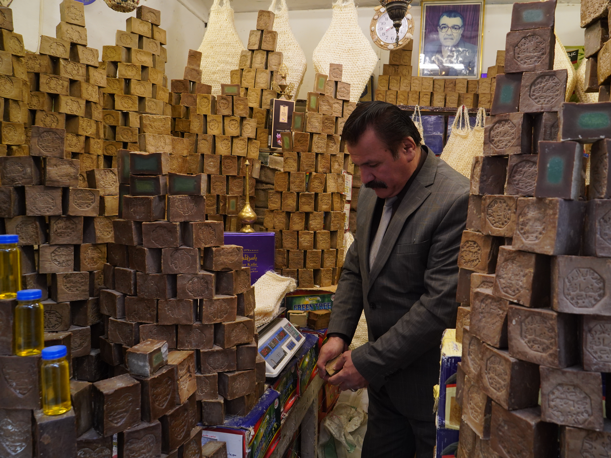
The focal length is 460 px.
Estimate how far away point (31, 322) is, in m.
0.678
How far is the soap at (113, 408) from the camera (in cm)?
84.0
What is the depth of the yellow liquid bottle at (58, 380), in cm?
68.5
